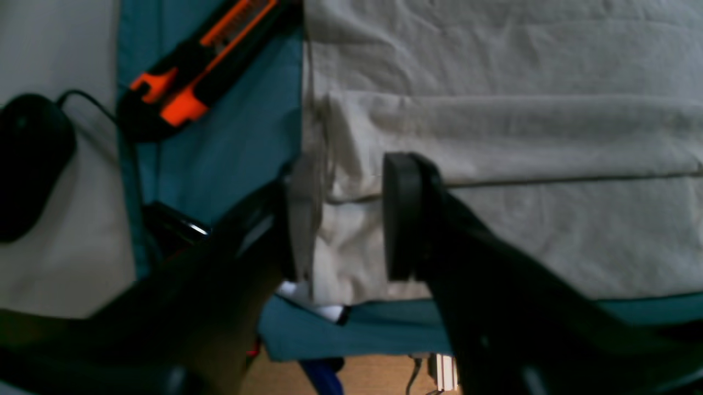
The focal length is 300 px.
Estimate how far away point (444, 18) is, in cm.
20.4
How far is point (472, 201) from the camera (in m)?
0.20
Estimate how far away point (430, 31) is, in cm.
20.4
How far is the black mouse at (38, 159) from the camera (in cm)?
20.9
